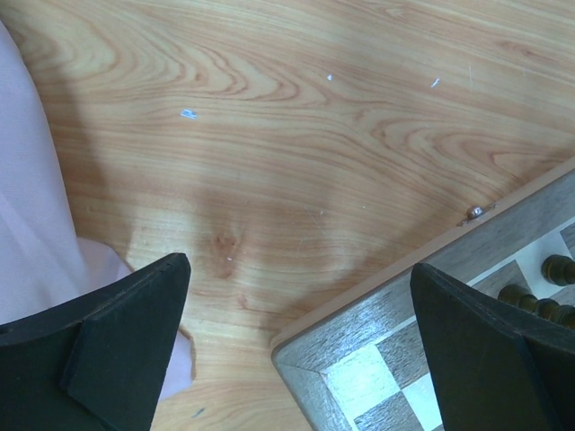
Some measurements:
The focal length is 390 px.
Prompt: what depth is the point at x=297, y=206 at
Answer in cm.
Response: 22.6

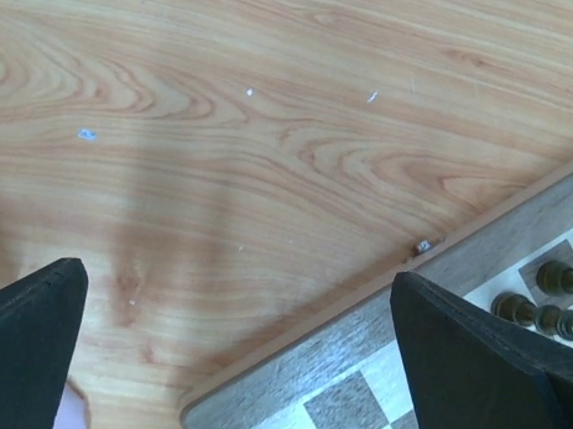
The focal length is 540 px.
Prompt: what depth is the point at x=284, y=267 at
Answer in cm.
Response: 27.1

